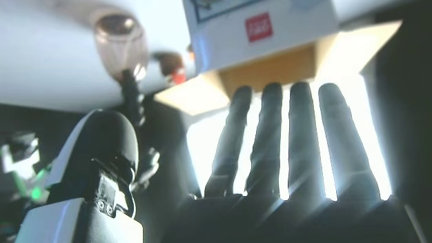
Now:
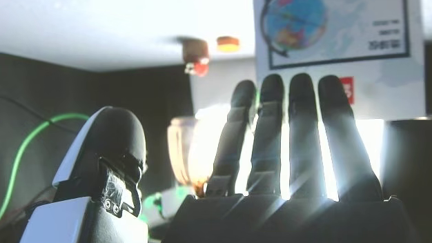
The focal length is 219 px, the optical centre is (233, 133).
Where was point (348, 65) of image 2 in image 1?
[263, 2]
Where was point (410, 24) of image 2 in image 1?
out of view
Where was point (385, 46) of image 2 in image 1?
out of view
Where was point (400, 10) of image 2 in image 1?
out of view
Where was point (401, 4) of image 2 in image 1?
out of view
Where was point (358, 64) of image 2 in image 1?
out of view
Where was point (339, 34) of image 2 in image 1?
out of view
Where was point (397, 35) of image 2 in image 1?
out of view
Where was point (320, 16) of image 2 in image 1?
out of view
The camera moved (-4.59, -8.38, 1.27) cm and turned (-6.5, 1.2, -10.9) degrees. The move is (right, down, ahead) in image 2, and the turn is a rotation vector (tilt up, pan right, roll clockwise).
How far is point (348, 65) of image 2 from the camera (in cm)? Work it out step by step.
In image 1: (263, 2)
Lens distortion: small
Corrected for the turn = (263, 2) rotated by (6.5, -1.2, 10.9) degrees = (289, -25)
Disparity in y = -25 - 65 = -90 px
Pixels from centre = -25 - 133 = -158 px
Depth = (focal length * move down - pixels from centre * move ahead) / disparity = (219 * (-8.38) - (-158) * 1.27) / (-90) = (-1835.22 - (-200.66)) / (-90) = -1634.56 / (-90) = 18.2 cm
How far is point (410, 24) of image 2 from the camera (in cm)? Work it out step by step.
In image 1: out of view, so can't triangulate
Depth by eye ≈ 17.0 cm
